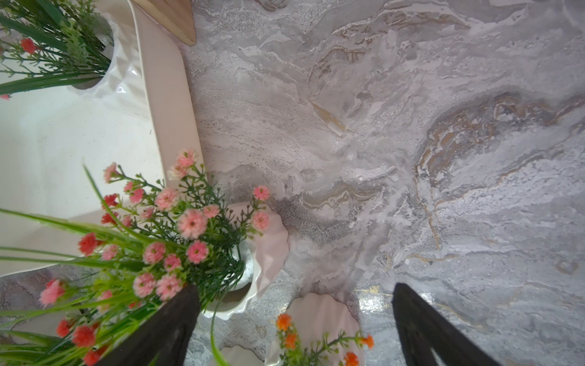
Could you estimate how far point 140,88 is from the camera, in centimetres? Answer in JSON.
Answer:
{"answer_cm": 22.4}
distance from camera to point 217,146, in centimetres? Answer in JSON.
Answer:
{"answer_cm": 26.6}
Point 208,206 or point 162,335, farther from camera? Answer in JSON.
Answer:
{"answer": "point 208,206"}
Tell me how far into the scene point 79,61 sits, measured from the camera. (Unit: centimetres) Answer in JSON.
Answer:
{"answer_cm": 18.3}
How far do you reckon point 393,131 is from point 208,206, in centimetres? Answer in JSON.
Answer:
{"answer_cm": 19.1}
dist point 79,61 to point 162,335, in centimetres? Answer in JSON.
Answer:
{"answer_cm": 23.4}
